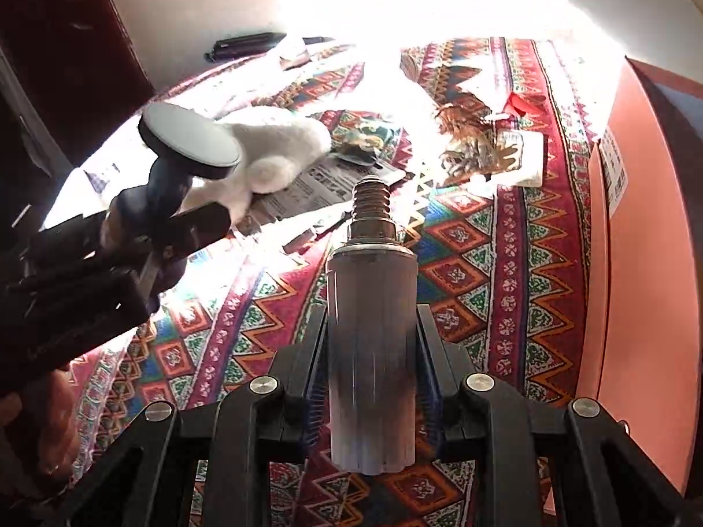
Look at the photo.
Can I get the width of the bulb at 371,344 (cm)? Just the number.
2.8
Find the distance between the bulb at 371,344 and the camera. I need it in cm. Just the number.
10.1
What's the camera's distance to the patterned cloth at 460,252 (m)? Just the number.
0.269
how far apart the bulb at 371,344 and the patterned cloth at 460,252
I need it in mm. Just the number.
183
